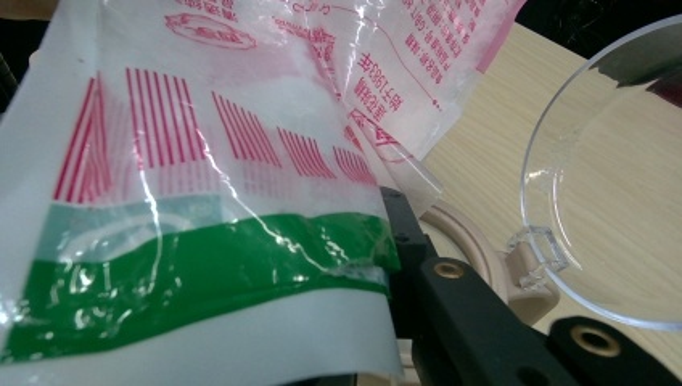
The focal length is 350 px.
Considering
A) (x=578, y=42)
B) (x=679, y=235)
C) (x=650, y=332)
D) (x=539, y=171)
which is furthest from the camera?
(x=578, y=42)

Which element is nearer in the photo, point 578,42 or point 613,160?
point 613,160

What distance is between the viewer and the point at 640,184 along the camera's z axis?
29.4 cm

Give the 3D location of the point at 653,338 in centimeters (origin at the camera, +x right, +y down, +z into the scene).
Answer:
(18.9, 8.7, 20.8)

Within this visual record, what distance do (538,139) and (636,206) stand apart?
0.740 feet

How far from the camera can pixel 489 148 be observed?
1.009 ft

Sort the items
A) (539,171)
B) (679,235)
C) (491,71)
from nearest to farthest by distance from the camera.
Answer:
1. (539,171)
2. (679,235)
3. (491,71)

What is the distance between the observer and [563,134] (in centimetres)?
12.4

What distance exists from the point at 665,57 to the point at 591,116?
24 mm

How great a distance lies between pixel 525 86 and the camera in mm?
384

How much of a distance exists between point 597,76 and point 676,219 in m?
0.245

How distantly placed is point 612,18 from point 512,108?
1798mm

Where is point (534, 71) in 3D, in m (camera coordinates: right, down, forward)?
(0.230, -0.144, 0.408)

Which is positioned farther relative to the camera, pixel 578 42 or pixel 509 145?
pixel 578 42

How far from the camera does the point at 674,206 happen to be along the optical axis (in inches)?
11.04

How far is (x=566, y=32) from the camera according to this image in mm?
1610

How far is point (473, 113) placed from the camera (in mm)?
341

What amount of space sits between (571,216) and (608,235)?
2.7cm

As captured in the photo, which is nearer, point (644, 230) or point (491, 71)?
point (644, 230)

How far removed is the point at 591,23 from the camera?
64.15 inches

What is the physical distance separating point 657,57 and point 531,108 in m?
0.275

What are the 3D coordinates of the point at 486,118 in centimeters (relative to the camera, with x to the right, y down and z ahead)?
(14.3, -7.3, 33.7)

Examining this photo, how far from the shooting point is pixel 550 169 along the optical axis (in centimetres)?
12.8
